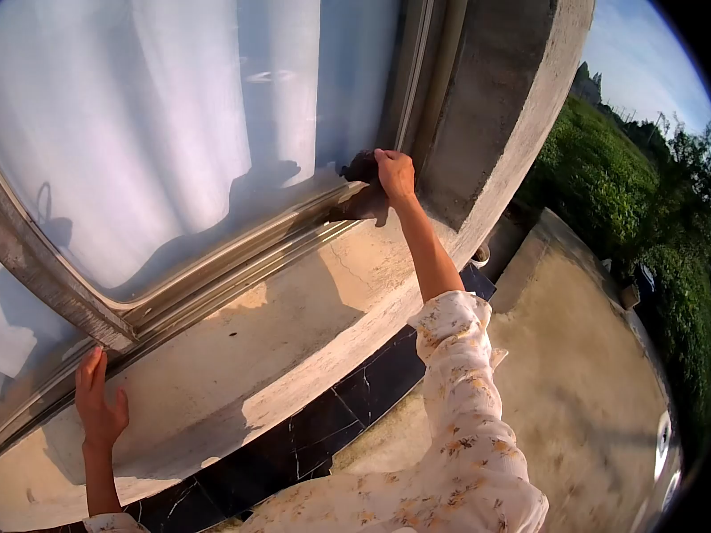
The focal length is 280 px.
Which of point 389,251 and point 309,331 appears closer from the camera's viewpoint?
point 309,331

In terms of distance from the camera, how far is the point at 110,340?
0.271m

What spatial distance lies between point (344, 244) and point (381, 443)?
1.179 m

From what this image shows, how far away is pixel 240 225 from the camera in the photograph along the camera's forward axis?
628 mm

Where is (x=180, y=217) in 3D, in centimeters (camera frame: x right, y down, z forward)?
(-32.3, -9.4, 43.3)

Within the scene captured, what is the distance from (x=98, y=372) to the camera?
236mm

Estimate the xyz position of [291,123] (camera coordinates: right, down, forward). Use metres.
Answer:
(-0.118, -0.282, 0.479)

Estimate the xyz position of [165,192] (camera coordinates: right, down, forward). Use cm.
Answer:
(-32.2, -13.1, 37.7)

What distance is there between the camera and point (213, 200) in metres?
0.471

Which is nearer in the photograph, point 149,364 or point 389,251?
point 149,364

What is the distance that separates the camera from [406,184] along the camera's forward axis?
395 millimetres

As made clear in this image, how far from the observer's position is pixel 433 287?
0.374m

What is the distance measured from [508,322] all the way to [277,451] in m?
1.628

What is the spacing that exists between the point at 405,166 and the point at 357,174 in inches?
3.41

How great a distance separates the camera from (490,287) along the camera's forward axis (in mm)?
1694

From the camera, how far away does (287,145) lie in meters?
0.515

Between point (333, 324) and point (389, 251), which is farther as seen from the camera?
point (389, 251)

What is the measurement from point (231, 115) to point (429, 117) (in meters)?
0.396

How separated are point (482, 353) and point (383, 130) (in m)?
0.575

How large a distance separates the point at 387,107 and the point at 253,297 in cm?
51.9

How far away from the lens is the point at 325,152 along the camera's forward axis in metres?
0.642
